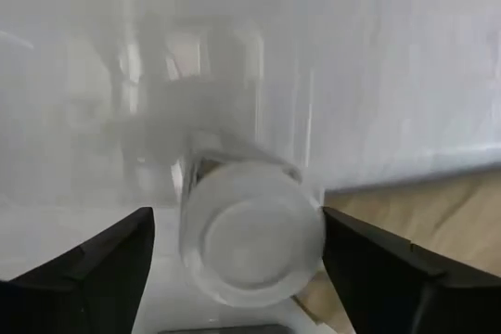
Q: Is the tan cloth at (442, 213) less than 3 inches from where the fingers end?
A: No
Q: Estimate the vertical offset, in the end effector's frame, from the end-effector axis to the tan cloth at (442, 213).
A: 1.5 inches down
